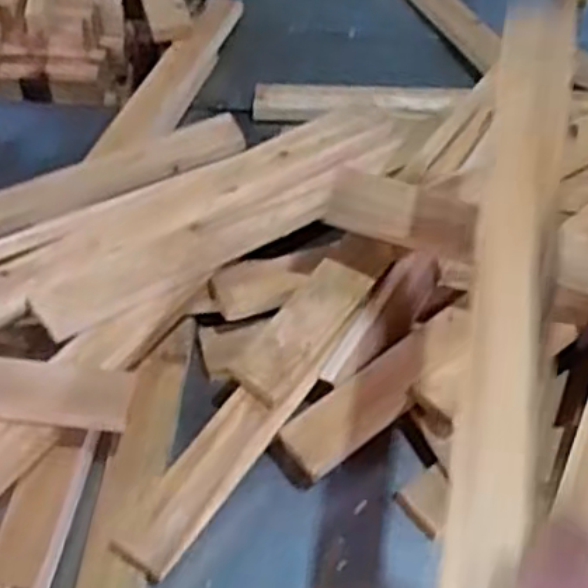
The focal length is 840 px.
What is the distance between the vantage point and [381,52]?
1.19 metres

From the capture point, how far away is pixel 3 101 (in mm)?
1152

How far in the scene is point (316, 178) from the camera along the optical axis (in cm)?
88.1

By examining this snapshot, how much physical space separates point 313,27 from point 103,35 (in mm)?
295

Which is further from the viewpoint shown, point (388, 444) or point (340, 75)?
point (340, 75)

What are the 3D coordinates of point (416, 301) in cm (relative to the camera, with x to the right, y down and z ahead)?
(11.8, 0.7, 80.3)

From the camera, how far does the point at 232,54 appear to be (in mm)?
1152

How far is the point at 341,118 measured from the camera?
0.95 meters

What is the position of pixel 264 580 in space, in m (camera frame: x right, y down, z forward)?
(-0.024, 0.232, 0.670)

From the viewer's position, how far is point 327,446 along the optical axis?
0.70 meters

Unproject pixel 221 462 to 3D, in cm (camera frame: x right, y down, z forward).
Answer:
(-6.0, 13.9, 68.8)

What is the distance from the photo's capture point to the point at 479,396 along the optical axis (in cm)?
45.4

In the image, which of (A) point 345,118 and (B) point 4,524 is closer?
(B) point 4,524

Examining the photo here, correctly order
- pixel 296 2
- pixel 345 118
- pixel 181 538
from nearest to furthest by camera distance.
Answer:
1. pixel 181 538
2. pixel 345 118
3. pixel 296 2

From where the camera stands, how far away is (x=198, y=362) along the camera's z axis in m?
0.81

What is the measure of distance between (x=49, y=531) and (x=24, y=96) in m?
0.68

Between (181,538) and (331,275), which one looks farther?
(331,275)

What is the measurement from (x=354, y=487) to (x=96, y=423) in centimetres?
22.4

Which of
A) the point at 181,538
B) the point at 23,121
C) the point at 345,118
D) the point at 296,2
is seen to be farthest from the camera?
the point at 296,2

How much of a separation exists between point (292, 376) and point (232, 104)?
0.49 metres

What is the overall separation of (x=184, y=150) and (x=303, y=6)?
1.433 feet

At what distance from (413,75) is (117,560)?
0.77 metres

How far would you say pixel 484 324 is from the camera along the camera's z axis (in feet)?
1.57
